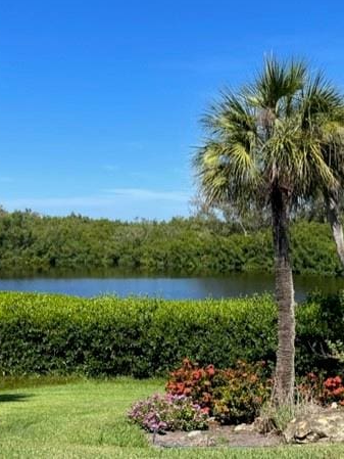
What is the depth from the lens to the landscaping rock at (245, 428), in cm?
697.7
